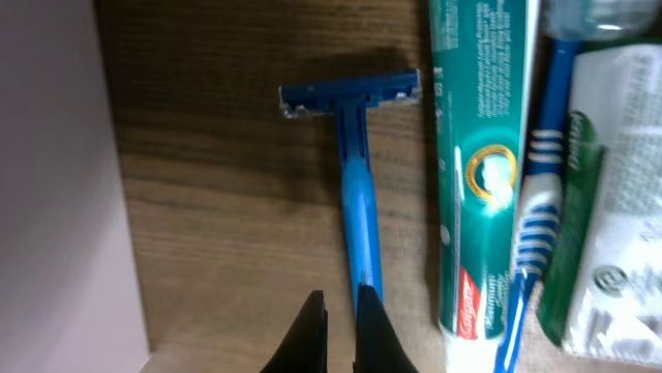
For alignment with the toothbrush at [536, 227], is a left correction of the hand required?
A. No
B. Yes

A

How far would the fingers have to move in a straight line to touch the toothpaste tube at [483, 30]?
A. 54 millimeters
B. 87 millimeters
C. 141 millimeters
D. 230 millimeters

B

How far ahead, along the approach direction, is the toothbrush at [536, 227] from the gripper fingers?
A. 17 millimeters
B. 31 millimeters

A

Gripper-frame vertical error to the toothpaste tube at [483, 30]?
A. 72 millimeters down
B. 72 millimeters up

B

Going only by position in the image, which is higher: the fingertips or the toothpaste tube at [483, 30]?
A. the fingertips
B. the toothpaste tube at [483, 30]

B

